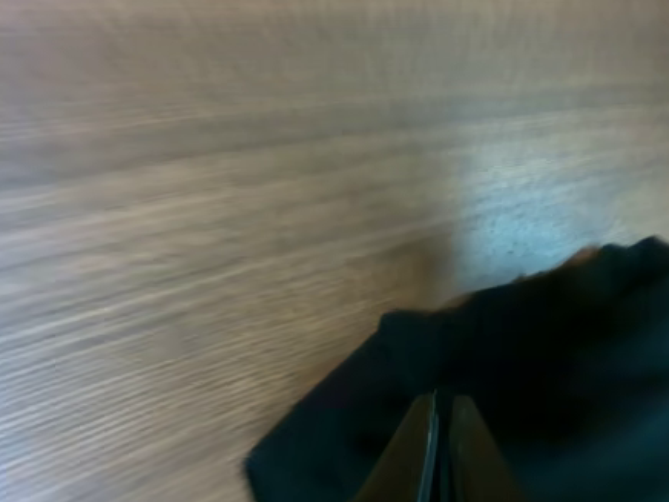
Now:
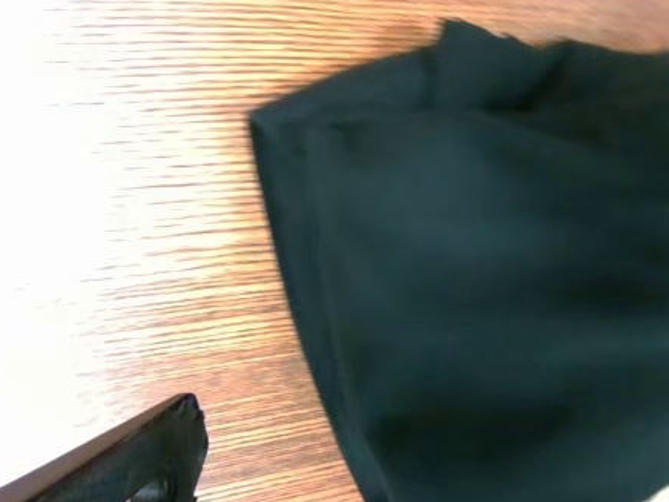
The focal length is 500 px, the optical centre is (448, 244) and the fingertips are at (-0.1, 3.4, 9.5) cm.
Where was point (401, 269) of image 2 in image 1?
out of view
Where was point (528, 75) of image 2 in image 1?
[462, 338]
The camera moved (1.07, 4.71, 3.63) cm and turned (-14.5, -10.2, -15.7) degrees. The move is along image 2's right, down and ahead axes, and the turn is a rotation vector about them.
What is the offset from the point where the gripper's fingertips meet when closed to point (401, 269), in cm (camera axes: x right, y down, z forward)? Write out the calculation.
Match in image 1: out of view, so can't triangulate
Depth by eye ~ 15.4 cm
Right of the camera = (x - centre x) * depth / focal length = (401 - 448) * 15.4 / 500 = -1.4 cm
Down from the camera = (y - centre y) * depth / focal length = (269 - 244) * 15.4 / 500 = 0.8 cm
Offset = (right, down, depth) - fingertips = (-1.4, 0.8, 15.4) - (-0.1, 3.4, 9.5) = (-1.3, -2.6, 5.9) cm
If I closed now, would that point be between the fingertips? no
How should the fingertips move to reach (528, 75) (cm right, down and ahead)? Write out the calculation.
Match in image 1: (462, 338)
Lens distortion: small
With the camera's turn undone = (462, 338) rotated by (14.5, 10.2, 15.7) degrees = (542, 225)
Disparity in y = 225 - 75 = 150 px
Pixels from centre = 225 - 244 = -19 px
Depth = (focal length * move down - pixels from centre * move ahead) / disparity = (500 * 4.71 - (-19) * 3.63) / 150 = (2355 - (-68.97)) / 150 = 2423.97 / 150 = 16.2 cm
Right of the camera = (x - centre x) * depth / focal length = (528 - 448) * 16.2 / 500 = 2.6 cm
Down from the camera = (y - centre y) * depth / focal length = (75 - 244) * 16.2 / 500 = -5.5 cm
Offset = (right, down, depth) - fingertips = (2.6, -5.5, 16.2) - (-0.1, 3.4, 9.5) = (2.7, -8.9, 6.7) cm
If I closed now, would that point be between the fingertips? no
